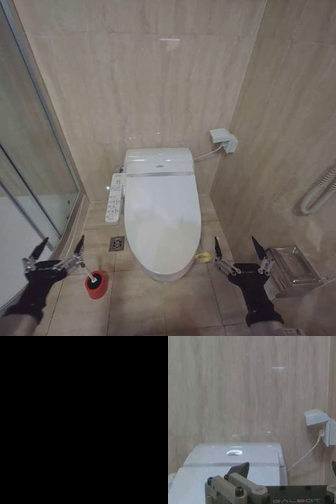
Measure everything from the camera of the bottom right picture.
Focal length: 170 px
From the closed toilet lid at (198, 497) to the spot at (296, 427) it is 0.580 m.
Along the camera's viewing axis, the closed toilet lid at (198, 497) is 0.598 m out.
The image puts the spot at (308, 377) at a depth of 0.925 m.
